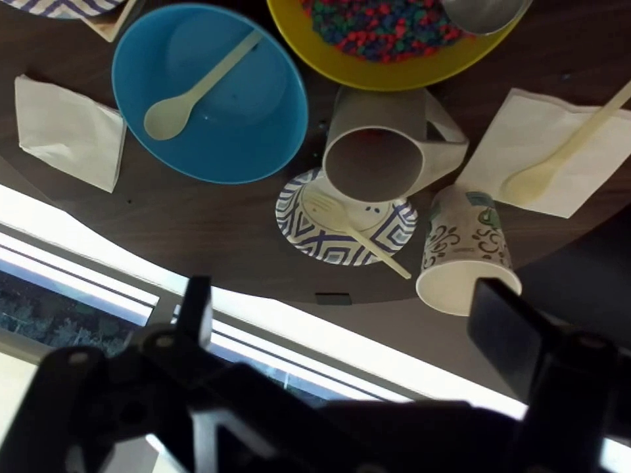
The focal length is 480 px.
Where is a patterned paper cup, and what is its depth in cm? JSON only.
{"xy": [465, 251], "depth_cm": 42.3}
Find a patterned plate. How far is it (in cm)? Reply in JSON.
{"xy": [384, 221], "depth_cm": 55.0}
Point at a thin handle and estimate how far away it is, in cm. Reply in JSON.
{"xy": [237, 53], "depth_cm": 42.2}
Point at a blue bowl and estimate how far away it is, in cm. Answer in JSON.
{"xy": [240, 138], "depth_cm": 49.1}
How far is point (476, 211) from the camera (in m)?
0.460
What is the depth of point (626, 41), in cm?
36.3
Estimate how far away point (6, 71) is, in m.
0.525
